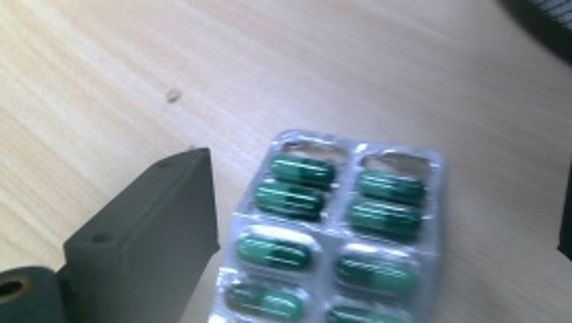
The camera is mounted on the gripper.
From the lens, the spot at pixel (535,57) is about 16 centimeters away.
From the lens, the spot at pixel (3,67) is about 21 centimeters away.
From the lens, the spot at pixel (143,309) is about 7 centimeters away.
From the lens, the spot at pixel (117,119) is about 18 centimeters away.
